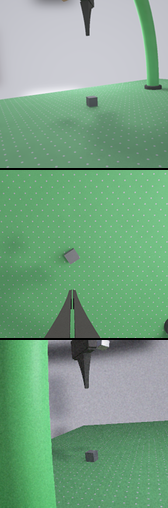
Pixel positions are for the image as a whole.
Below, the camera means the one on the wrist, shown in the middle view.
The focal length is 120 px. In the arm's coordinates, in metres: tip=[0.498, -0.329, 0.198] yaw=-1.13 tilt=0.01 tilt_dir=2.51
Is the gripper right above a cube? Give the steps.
Cube: pixel (72, 256)
Going straight down, the gripper lands at: (73, 255)
Gap right in the image ≈ -0.004 m
Gap up in the image ≈ -0.004 m
Image right, in the arm's axes = (cos(yaw), sin(yaw)) = (cos(-1.13), sin(-1.13)) = (0.427, -0.904)
Image up, in the arm's axes = (-sin(yaw), cos(yaw)) = (0.904, 0.427)
Move = gap right × image right + gap up × image up = -0.004 × (0.427, -0.904) + (-0.004) × (0.904, 0.427) = (-0.005, 0.002) m
Target = tip + move = (0.498, -0.329) + (-0.005, 0.002) = (0.493, -0.327) m
Length of the move = √((-0.005)² + 0.002²) = 0.005 m
Lined up (within 0.02 m)? 0.005 < 0.02, so yes
